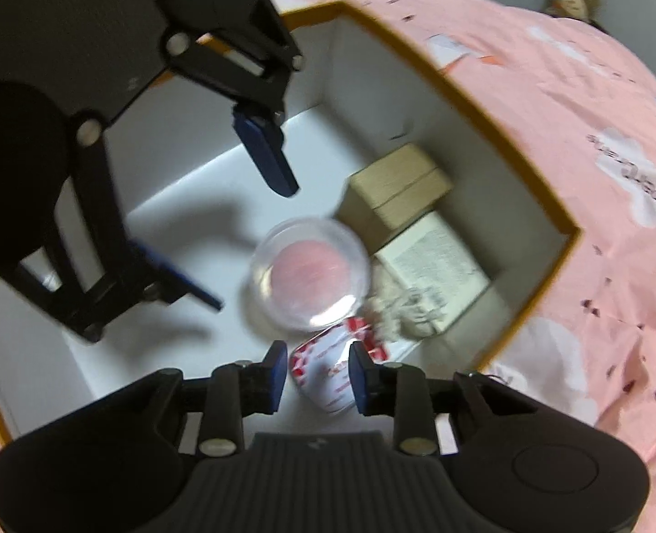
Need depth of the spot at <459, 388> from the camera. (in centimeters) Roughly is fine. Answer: 8 cm or so.
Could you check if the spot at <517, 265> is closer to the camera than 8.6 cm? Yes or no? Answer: no
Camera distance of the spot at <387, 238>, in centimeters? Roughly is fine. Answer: Close to 20 cm.
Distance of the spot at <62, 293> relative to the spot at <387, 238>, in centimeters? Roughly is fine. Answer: About 17 cm apart.
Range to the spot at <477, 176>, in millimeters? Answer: Around 196 mm.
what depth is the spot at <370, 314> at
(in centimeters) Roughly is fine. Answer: I'd say 21 cm.
